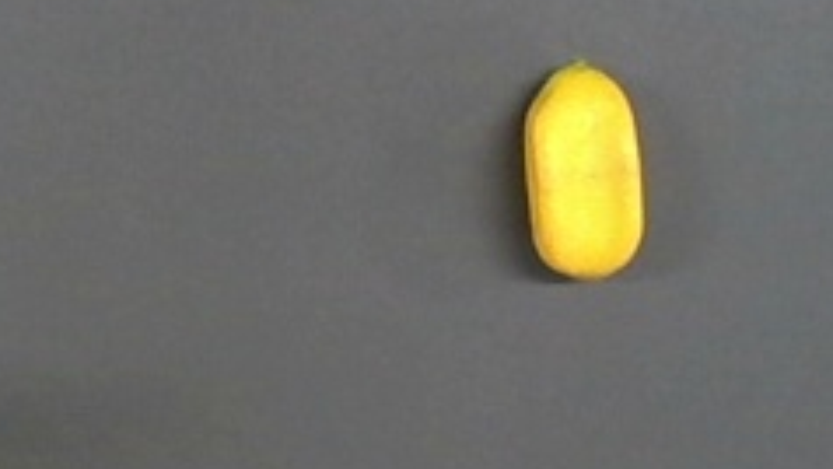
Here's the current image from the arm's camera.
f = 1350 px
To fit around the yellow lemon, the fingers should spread 4.6 centimetres.
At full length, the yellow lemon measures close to 8.8 centimetres.
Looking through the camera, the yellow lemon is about 52.7 centimetres away.
